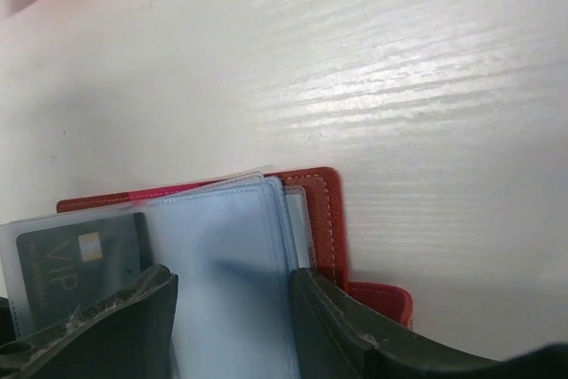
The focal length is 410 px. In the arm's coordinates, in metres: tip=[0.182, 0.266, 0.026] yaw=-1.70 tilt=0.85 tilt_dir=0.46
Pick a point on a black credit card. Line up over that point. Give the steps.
Black credit card: pixel (81, 258)
Going straight down, the gripper lands at: (248, 270)
Error right in the picture ≈ -0.053 m
Error up in the picture ≈ 0.004 m
Picture right, in the arm's axes = (cos(yaw), sin(yaw)) = (cos(-1.70), sin(-1.70)) = (-0.129, -0.992)
Picture up, in the arm's axes = (-sin(yaw), cos(yaw)) = (0.992, -0.129)
Move = error right · picture right + error up · picture up = -0.053 · (-0.129, -0.992) + 0.004 · (0.992, -0.129) = (0.011, 0.052) m
Target = tip + move = (0.182, 0.266) + (0.011, 0.052) = (0.193, 0.318) m
Distance to move = √(0.011² + 0.052²) = 0.053 m
Lined up already (within 0.02 m)? 0.053 ≥ 0.02, so no
